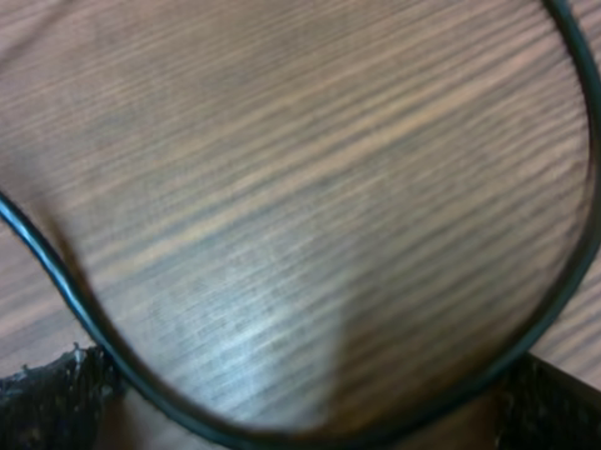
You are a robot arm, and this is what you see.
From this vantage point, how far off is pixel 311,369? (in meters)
about 0.101 m

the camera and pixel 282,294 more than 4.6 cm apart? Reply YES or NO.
YES

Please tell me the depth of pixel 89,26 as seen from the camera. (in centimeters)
about 14.0 cm

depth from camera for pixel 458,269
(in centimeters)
about 10.7 cm

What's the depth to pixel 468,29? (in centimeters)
about 13.2 cm

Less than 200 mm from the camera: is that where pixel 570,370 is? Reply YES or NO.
YES

